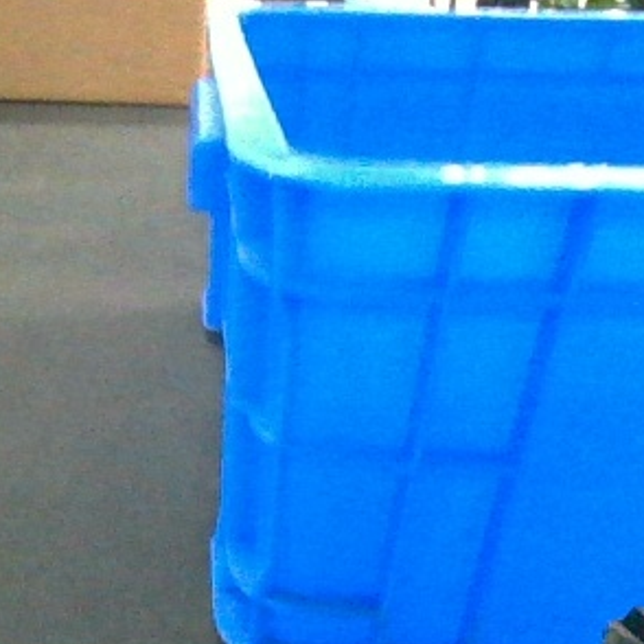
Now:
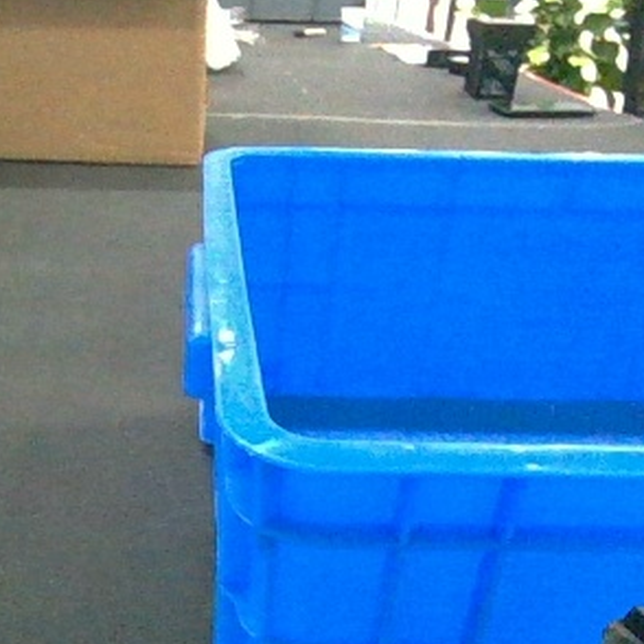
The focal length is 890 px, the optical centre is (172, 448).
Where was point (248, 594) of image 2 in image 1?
[264, 388]
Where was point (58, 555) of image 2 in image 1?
[50, 432]
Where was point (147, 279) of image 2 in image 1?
[147, 197]
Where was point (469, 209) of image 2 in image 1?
[494, 76]
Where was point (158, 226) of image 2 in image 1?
[158, 154]
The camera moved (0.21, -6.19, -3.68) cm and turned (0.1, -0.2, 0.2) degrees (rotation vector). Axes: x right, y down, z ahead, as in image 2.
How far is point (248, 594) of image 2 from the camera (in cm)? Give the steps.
In image 1: (264, 388)
Lens distortion: small
With the camera's turn undone = (264, 388) rotated by (-0.1, 0.2, -0.2) degrees = (267, 389)
Shift in y = 389 - 594 = -205 px
Pixels from centre = 389 - 448 = -59 px
Depth = (focal length * move down - pixels from centre * move ahead) / shift = (890 * (-6.19) - (-59) * (-3.68)) / (-205) = (-5509.1 - 217.12) / (-205) = -5726.22 / (-205) = 27.9 cm
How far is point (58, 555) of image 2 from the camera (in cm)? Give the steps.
In image 1: (50, 432)
Lens distortion: small
With the camera's turn undone = (50, 432) rotated by (-0.1, 0.2, -0.2) degrees = (53, 434)
Shift in y = 434 - 555 = -121 px
Pixels from centre = 434 - 448 = -14 px
Depth = (focal length * move down - pixels from centre * move ahead) / shift = (890 * (-6.19) - (-14) * (-3.68)) / (-121) = (-5509.1 - 51.52) / (-121) = -5560.62 / (-121) = 46.0 cm
